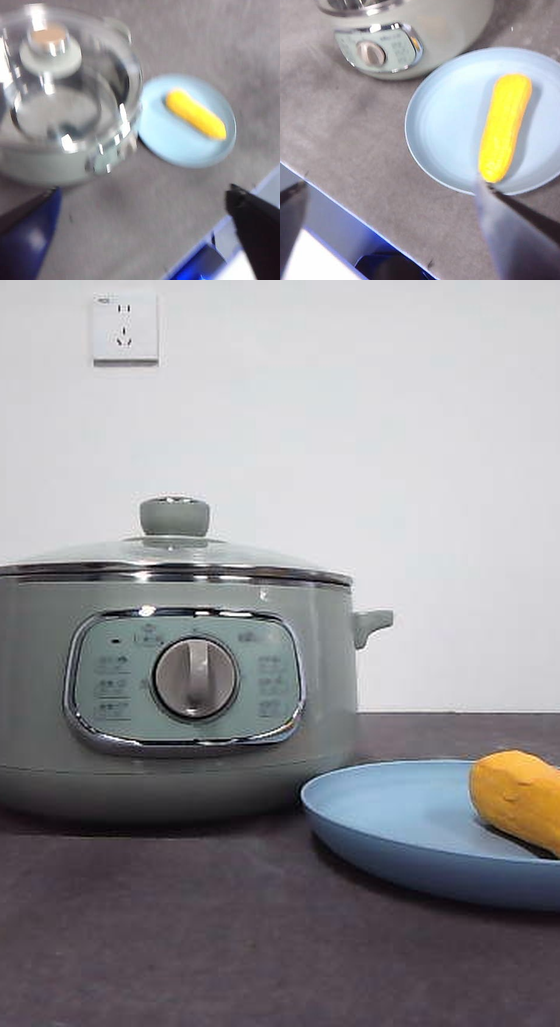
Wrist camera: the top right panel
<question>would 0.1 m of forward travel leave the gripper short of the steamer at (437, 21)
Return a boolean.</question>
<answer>True</answer>
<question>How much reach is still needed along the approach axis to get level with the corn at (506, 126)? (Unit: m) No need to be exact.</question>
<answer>0.15 m.</answer>
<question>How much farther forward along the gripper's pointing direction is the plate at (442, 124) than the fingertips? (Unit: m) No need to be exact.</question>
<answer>0.22 m or so.</answer>
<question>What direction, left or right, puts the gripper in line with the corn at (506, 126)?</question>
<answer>That's right.</answer>
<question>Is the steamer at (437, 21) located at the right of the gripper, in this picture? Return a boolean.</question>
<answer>True</answer>
